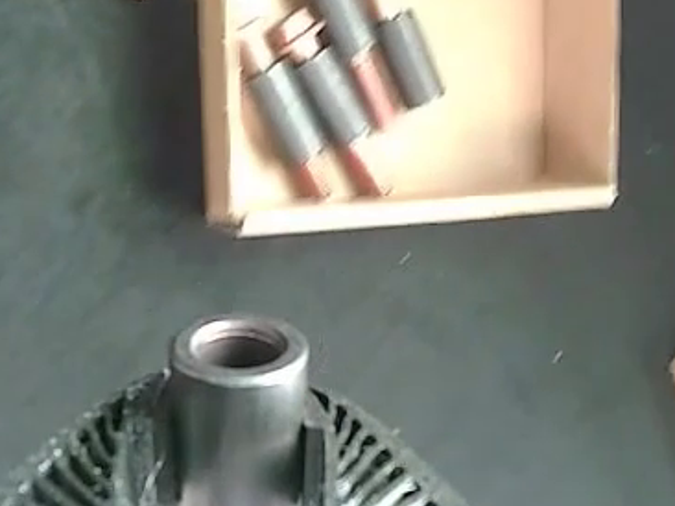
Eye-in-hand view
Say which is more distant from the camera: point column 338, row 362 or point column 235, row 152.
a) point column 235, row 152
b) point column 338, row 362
b) point column 338, row 362
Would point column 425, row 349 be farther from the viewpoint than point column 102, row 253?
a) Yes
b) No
a) Yes
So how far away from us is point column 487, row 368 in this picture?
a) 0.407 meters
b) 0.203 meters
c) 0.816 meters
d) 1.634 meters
a) 0.407 meters
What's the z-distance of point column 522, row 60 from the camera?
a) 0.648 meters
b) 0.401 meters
b) 0.401 meters
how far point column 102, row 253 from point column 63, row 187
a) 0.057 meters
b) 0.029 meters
b) 0.029 meters
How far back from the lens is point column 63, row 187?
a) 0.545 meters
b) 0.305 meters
b) 0.305 meters
